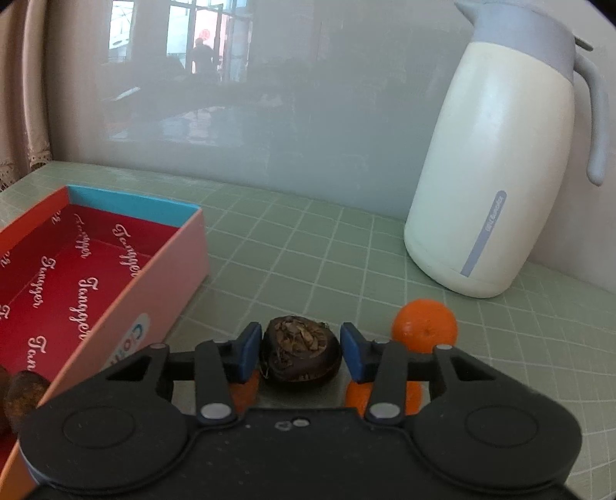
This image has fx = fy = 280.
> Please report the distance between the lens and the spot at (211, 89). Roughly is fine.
31 cm
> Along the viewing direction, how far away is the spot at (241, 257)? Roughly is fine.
24 cm
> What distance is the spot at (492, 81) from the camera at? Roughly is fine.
14 cm
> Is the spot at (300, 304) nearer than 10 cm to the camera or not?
no
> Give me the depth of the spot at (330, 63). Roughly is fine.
26 cm
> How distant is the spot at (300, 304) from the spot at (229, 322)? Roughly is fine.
5 cm
